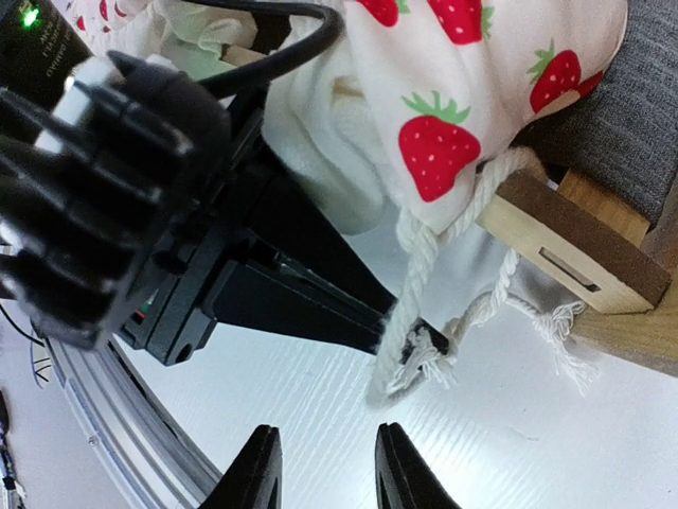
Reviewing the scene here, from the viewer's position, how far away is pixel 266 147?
111mm

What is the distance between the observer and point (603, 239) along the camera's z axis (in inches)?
2.70

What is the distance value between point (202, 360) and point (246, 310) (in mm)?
168

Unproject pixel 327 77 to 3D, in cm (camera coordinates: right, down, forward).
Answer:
(-0.1, -4.3, 8.1)

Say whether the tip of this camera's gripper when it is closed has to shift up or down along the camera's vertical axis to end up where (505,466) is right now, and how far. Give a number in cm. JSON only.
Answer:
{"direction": "down", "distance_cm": 5.4}

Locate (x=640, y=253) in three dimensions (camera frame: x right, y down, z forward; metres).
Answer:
(0.072, 0.000, 0.064)

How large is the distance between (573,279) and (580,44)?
0.065 meters

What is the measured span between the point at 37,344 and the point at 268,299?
19.57 inches

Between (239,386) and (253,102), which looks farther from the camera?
(239,386)

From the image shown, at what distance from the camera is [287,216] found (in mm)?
106

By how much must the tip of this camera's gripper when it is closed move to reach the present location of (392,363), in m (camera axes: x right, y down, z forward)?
(0.017, -0.023, 0.000)

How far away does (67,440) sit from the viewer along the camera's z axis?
32.0 centimetres

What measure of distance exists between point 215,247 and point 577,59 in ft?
0.360

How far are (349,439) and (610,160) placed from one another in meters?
0.183

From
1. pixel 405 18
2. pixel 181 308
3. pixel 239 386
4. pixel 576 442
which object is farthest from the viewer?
pixel 239 386

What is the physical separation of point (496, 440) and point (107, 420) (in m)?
0.329

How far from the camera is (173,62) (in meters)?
0.161

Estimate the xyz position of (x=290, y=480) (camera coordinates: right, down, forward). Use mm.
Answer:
(-26, 142, 199)

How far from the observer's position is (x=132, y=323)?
10.4cm

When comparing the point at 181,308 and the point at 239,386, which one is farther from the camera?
the point at 239,386

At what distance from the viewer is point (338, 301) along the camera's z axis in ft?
0.362

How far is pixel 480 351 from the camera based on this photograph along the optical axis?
0.544 ft

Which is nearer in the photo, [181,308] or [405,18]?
[405,18]

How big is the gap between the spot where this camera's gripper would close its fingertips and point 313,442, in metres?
0.120

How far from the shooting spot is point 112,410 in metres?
0.278

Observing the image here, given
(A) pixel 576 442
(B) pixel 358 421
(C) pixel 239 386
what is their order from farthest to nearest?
1. (C) pixel 239 386
2. (B) pixel 358 421
3. (A) pixel 576 442

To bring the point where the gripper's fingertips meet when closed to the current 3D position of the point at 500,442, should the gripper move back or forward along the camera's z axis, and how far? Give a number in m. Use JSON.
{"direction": "forward", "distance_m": 0.058}
